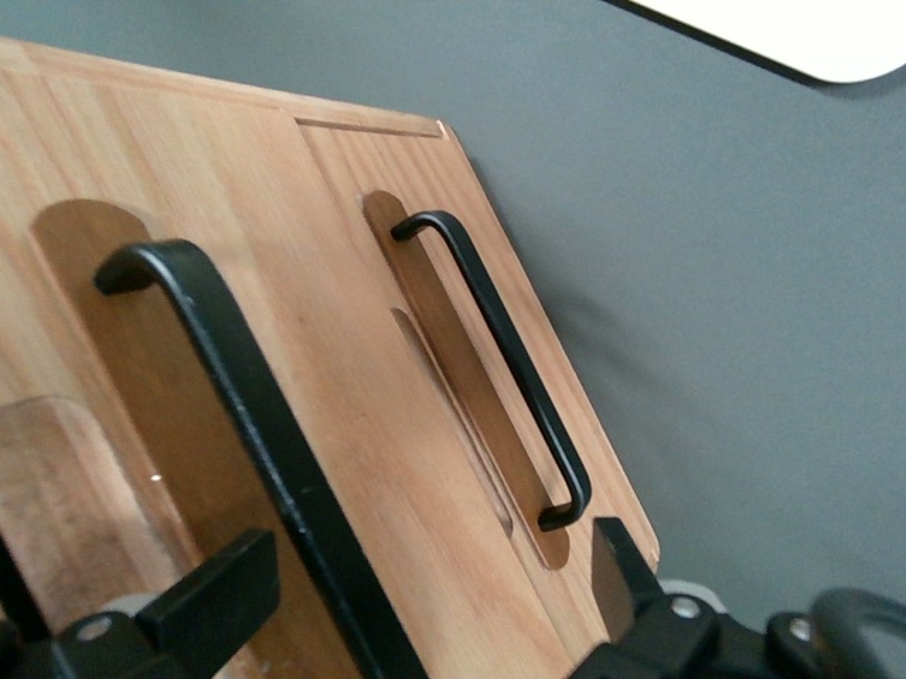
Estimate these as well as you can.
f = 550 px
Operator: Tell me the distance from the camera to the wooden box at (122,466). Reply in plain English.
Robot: That's 13.6 centimetres.
